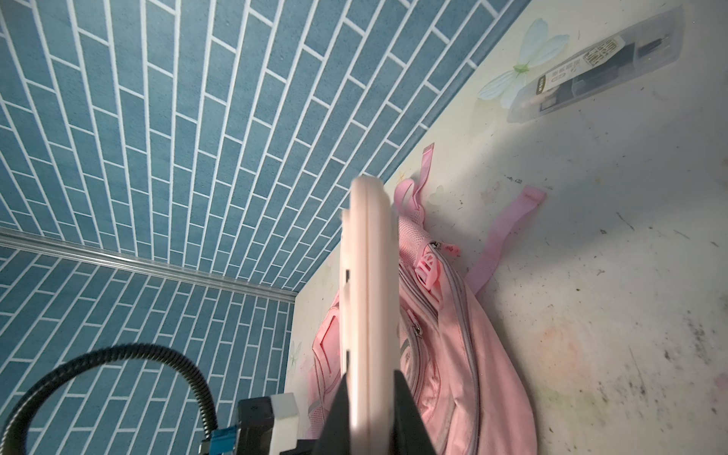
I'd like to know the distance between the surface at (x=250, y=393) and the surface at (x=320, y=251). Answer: 464 mm.
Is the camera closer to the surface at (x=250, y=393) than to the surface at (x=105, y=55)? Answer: No.
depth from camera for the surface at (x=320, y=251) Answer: 840 mm.
